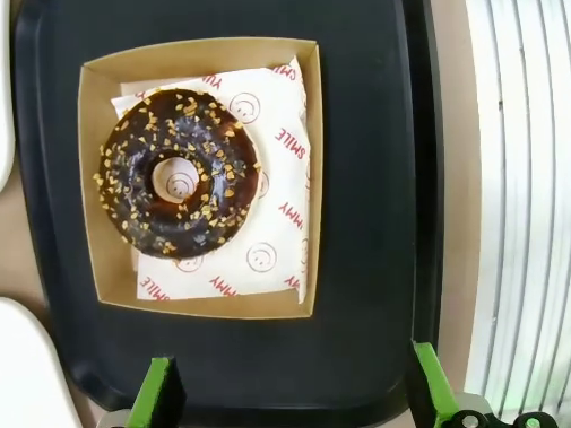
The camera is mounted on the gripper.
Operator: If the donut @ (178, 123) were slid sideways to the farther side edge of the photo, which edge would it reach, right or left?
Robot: Right.
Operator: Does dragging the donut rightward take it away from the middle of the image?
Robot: No.
